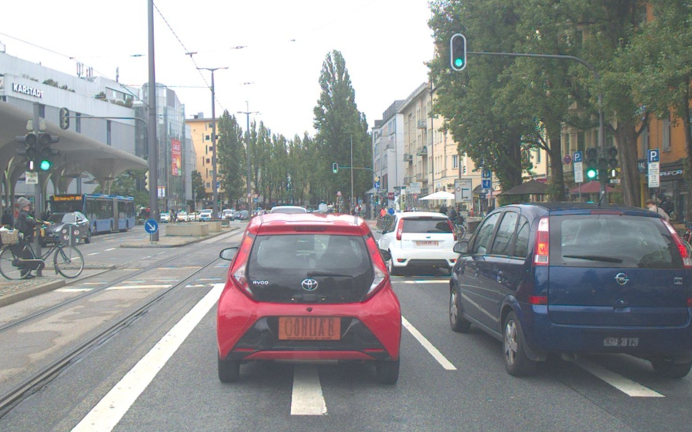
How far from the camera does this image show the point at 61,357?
7780 mm

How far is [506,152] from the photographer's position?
47.9m

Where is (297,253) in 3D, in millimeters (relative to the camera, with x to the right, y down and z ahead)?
(-477, 347, 7656)

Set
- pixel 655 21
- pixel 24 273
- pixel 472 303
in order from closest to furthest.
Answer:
1. pixel 472 303
2. pixel 24 273
3. pixel 655 21

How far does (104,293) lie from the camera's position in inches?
560

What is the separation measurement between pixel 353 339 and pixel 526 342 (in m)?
1.82

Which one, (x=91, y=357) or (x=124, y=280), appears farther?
(x=124, y=280)

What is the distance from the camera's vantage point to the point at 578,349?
6.89m

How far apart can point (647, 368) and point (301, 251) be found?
3.54 metres

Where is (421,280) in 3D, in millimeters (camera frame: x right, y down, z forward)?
(1630, 1324, 16968)

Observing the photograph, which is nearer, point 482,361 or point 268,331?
point 268,331

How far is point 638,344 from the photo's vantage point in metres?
6.87

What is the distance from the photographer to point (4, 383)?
6.67m

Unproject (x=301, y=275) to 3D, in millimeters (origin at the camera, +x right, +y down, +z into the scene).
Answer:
(-375, 469, 6524)

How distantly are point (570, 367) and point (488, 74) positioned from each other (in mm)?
34122

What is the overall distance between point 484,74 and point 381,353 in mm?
35201

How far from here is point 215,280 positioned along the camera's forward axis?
1674 cm

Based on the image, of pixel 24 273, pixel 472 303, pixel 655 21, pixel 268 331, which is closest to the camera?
pixel 268 331

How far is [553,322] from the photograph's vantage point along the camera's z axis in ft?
22.6

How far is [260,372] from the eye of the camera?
6.38 m

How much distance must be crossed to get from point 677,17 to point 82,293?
16741 mm

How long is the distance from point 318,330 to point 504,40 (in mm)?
36542

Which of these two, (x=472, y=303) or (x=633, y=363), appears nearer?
(x=633, y=363)
